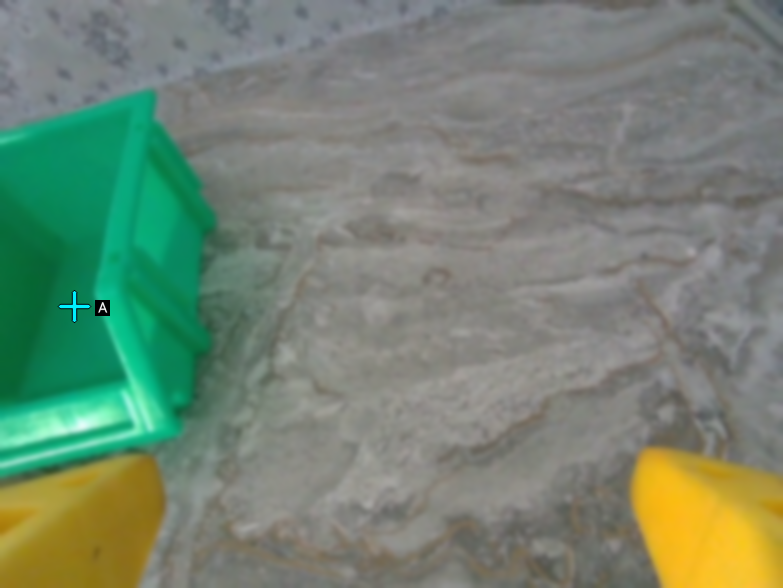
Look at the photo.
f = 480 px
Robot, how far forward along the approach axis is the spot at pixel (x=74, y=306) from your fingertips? 18.6cm
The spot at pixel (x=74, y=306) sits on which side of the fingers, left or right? left
